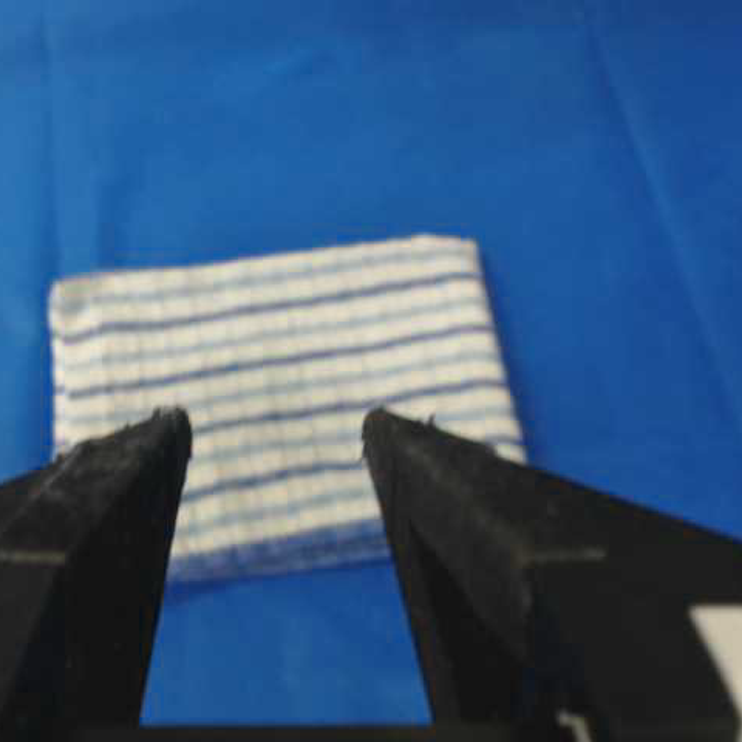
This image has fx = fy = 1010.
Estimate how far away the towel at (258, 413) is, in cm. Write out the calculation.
Physical span ~ 18.5 cm
Edges: (54, 437), (505, 385)
Span in the image = sqrt((505 - 54)**2 + (437 - 385)**2) = 454 px
Depth = focal length * physical span / span in the image = 1010 * 18.5 / 454 = 41.2 cm
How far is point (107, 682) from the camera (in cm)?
11.8
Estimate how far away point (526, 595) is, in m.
0.102
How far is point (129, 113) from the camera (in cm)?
50.4
